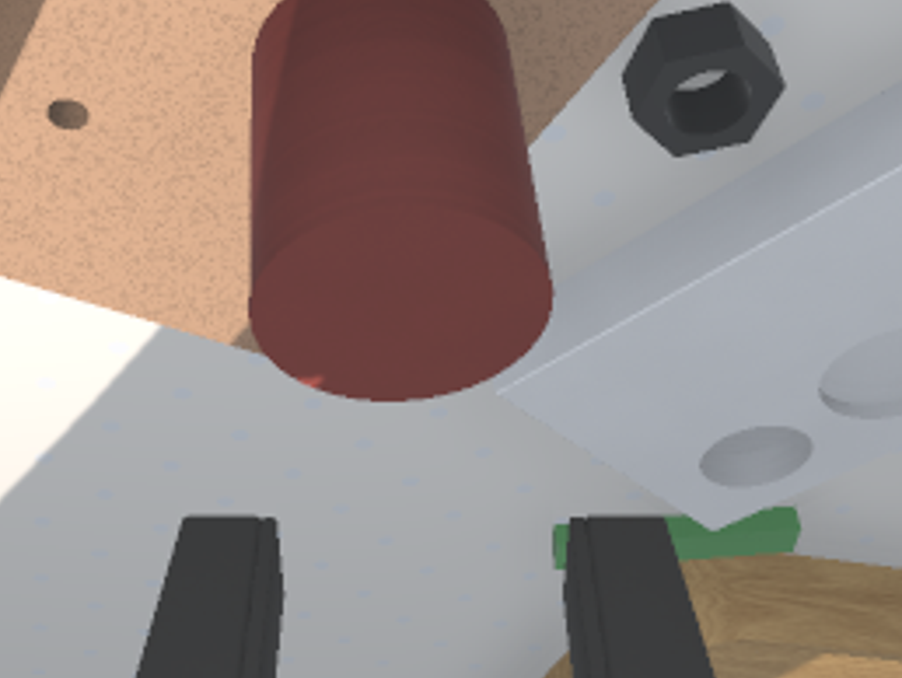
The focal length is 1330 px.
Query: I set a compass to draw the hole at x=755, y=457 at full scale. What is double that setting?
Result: 2.9 centimetres
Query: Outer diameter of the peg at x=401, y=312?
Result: 3.8 centimetres
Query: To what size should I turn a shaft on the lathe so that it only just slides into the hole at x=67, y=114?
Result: 0.6 centimetres
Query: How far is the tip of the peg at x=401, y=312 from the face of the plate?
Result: 4.6 centimetres
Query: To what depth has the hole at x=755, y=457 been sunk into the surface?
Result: 1.1 centimetres
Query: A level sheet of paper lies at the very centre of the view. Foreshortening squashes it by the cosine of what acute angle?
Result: 52 degrees
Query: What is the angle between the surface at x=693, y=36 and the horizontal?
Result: 89 degrees
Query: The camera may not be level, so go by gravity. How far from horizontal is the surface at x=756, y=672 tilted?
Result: 0 degrees
